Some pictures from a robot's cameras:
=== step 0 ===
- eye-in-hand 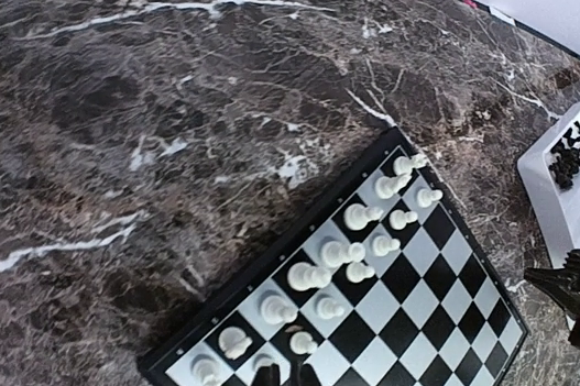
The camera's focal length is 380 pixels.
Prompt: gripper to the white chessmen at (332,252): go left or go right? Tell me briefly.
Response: Right, as far as I can tell.

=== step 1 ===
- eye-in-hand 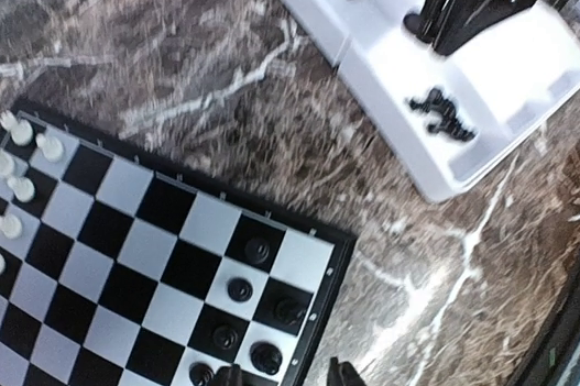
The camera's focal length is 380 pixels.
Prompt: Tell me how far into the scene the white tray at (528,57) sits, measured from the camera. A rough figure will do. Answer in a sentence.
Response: The depth is 33 cm.

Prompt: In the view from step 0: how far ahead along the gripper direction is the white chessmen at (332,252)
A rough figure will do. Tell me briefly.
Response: Around 16 cm forward.

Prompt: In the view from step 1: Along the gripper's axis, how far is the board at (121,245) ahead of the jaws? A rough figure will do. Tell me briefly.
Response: About 13 cm along the axis.

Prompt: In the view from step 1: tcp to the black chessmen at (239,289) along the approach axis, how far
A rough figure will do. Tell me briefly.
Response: About 12 cm.

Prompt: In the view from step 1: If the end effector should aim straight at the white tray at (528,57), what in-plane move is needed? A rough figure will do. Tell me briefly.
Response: About 27 cm to the right and 7 cm up.

